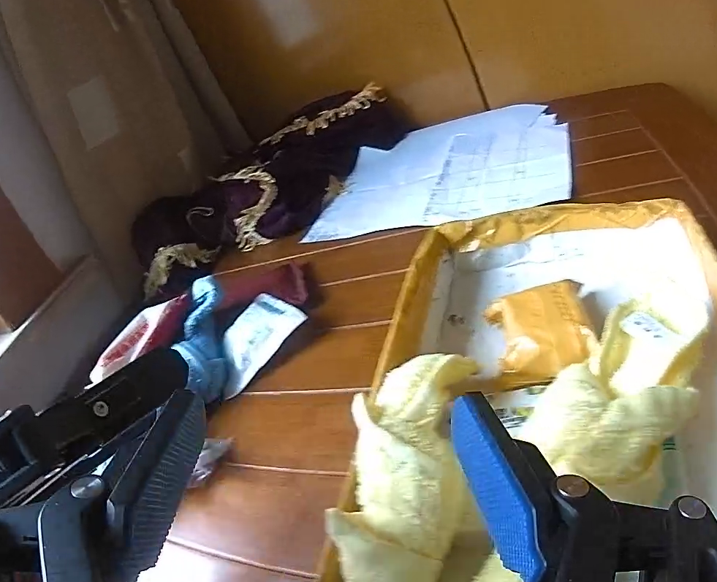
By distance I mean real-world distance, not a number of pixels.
Query: How much is the distance from point [159, 399] to point [89, 338]?
Result: 468 mm.
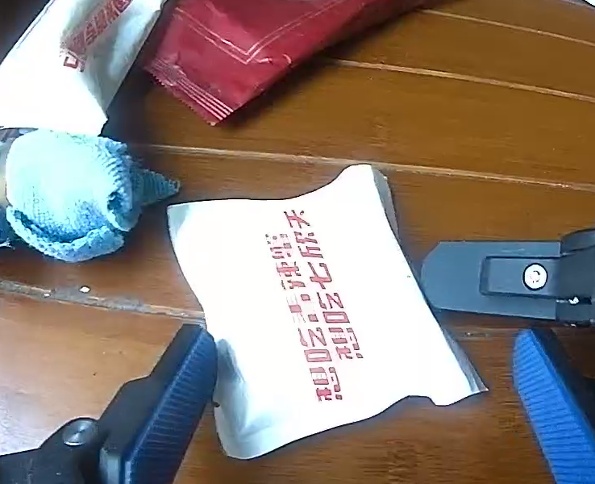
Query: How much is the distance from point [170, 60] to point [178, 303]?
Result: 106 mm.
